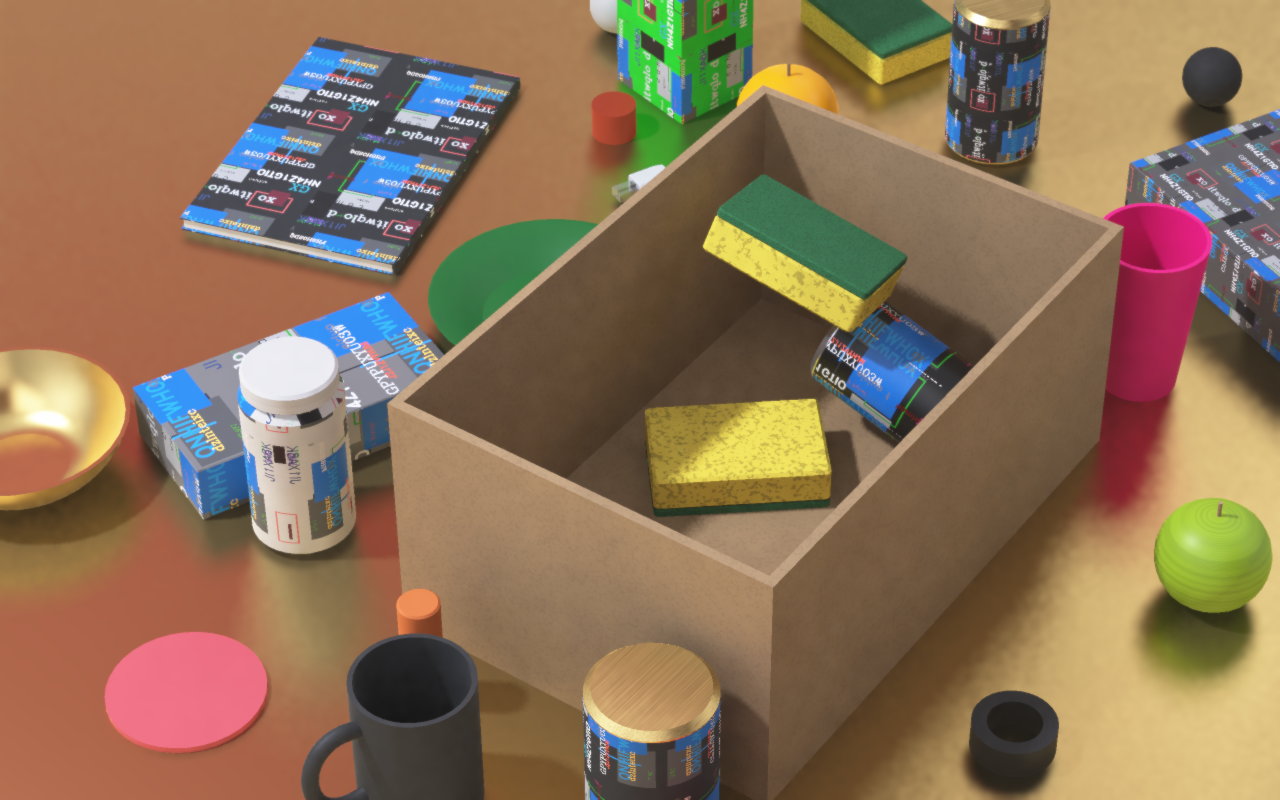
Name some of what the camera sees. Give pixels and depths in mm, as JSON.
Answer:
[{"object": "can", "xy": [996, 79], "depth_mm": 2181}, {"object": "book", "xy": [352, 156], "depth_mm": 2230}]

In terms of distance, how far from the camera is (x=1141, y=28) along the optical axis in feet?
7.75

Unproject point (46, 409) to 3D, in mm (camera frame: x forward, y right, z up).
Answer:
(2024, -379, -6)

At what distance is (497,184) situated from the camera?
222.1 centimetres

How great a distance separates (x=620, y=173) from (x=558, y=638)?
1.697 ft

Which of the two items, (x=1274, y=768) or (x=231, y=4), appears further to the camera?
(x=231, y=4)

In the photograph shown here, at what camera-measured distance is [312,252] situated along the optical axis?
215.8 centimetres

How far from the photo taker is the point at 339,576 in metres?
1.92

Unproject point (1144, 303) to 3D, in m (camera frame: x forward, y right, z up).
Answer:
(1.975, 0.315, 0.060)

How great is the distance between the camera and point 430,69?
7.583 feet

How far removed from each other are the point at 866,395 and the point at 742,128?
0.627ft

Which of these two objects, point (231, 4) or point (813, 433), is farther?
point (231, 4)

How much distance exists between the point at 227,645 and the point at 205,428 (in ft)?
0.52

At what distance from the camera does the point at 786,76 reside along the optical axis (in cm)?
220.2

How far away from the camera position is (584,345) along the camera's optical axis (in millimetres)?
1934

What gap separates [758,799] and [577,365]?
311 millimetres

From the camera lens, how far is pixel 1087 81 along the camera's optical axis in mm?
2311
